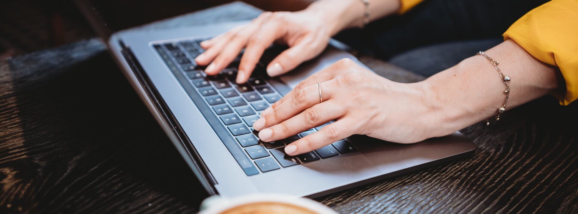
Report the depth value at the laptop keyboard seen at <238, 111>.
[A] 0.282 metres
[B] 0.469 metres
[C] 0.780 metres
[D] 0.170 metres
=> [B] 0.469 metres
